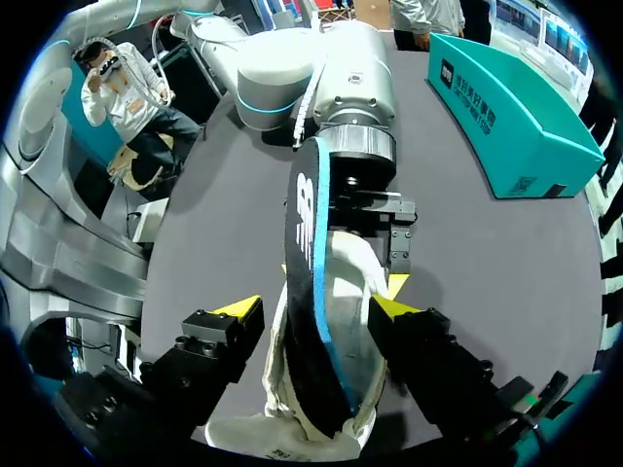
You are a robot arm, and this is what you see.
Report the depth value at the spot at pixel (243, 216). -> 0.304 metres
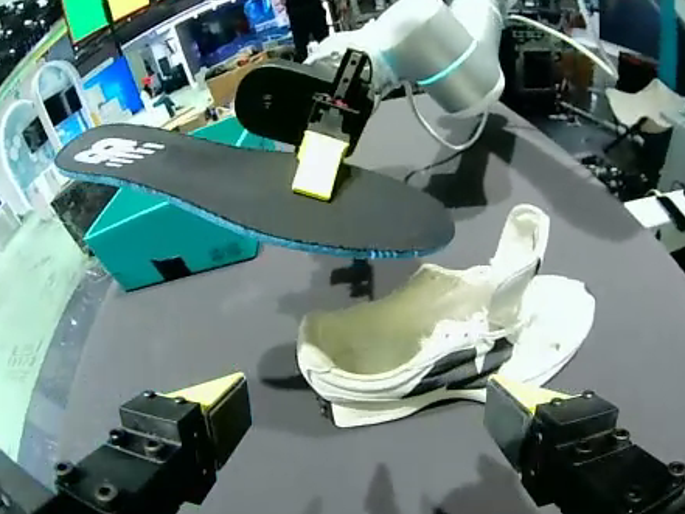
Report the depth value at the shoe at (372, 396). -> 0.243 metres
